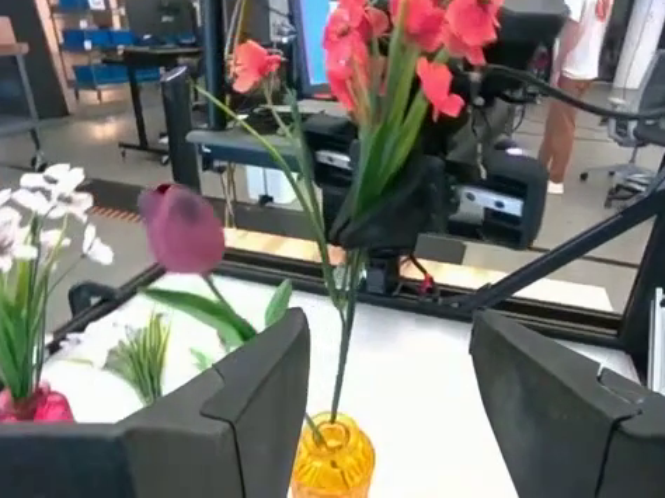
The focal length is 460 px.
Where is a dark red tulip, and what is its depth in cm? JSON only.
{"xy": [184, 229], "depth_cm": 20.2}
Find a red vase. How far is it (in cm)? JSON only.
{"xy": [44, 407], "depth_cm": 34.2}
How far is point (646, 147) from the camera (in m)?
3.91
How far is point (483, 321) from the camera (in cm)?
9.9
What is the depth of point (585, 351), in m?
0.61
